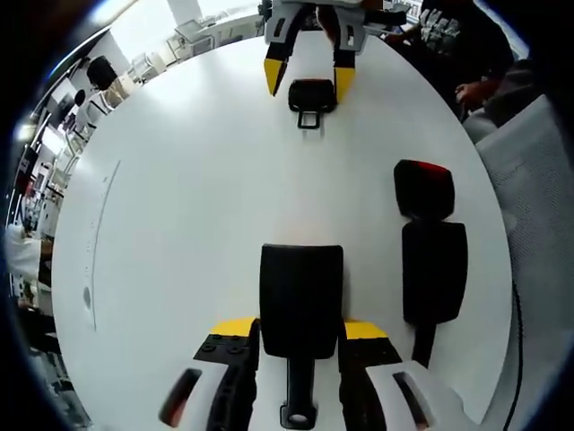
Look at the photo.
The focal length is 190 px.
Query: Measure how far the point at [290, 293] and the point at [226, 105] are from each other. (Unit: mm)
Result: 239 mm
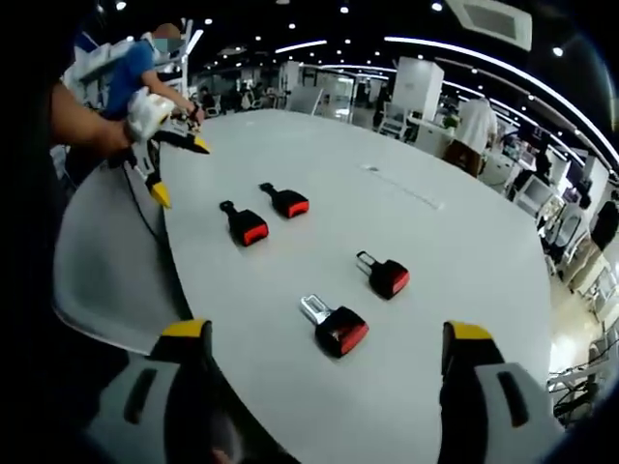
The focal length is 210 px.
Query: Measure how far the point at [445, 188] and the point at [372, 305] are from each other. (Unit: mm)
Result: 570 mm
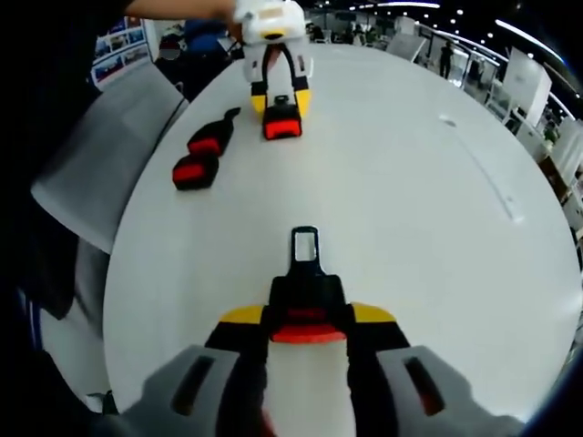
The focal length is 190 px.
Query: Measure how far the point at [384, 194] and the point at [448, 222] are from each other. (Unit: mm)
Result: 80 mm
